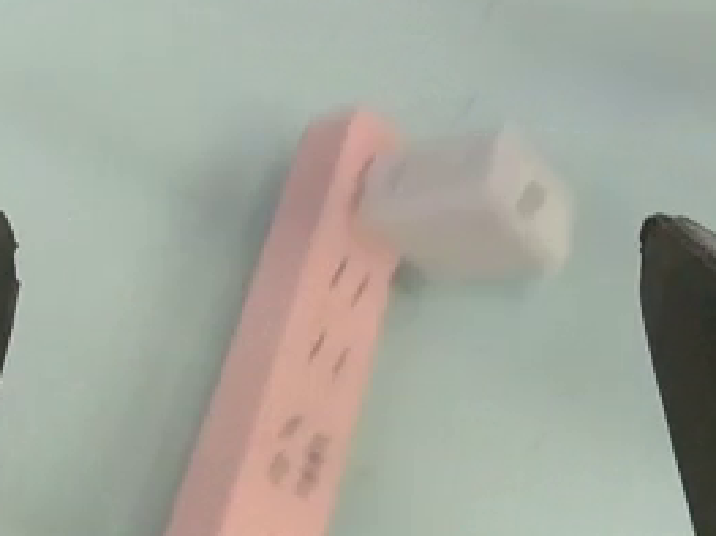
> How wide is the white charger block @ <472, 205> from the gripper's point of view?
7.6 centimeters.
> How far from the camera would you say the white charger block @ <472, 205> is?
35.4 centimeters.
